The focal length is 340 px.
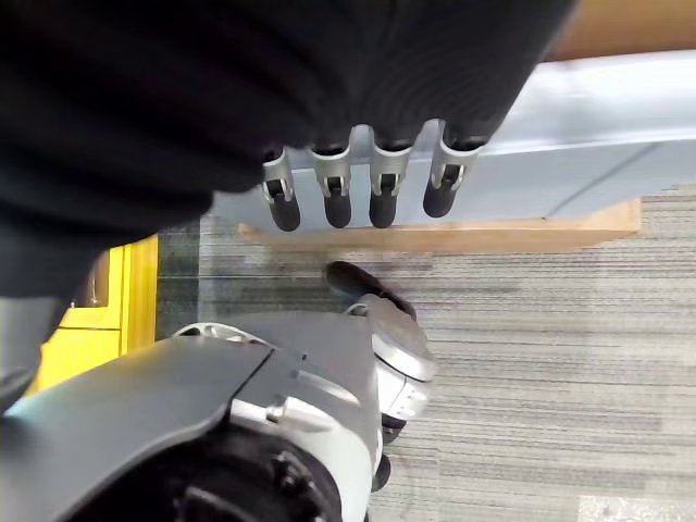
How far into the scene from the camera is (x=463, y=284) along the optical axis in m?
0.59

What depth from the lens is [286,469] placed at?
0.11m

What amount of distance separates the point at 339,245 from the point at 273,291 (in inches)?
6.12

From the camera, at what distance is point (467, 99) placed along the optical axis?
0.256 feet

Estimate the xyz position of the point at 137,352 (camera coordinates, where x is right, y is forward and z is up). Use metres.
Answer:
(-0.086, 0.152, -0.033)

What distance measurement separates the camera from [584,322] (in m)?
0.56

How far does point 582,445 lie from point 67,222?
733 millimetres

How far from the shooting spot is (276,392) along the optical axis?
13.6cm

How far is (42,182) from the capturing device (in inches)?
2.31

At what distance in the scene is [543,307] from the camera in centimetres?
57.4

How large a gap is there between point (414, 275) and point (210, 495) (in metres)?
0.55

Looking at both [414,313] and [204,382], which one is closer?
[204,382]

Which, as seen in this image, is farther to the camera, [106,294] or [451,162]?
[106,294]

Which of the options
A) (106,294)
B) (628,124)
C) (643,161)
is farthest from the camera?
(106,294)

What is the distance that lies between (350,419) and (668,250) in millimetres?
665

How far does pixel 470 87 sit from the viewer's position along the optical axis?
0.07 metres

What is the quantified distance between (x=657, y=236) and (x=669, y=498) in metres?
0.42

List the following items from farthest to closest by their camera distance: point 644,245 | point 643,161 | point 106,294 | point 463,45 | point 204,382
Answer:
point 644,245 → point 106,294 → point 643,161 → point 204,382 → point 463,45

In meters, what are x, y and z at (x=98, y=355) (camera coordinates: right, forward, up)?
(-0.319, 0.470, -0.105)

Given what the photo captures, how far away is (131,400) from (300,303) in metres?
0.52

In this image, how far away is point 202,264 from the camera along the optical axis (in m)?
0.66

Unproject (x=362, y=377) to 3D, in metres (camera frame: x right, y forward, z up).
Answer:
(0.018, 0.197, -0.057)

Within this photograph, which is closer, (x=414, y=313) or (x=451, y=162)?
(x=451, y=162)
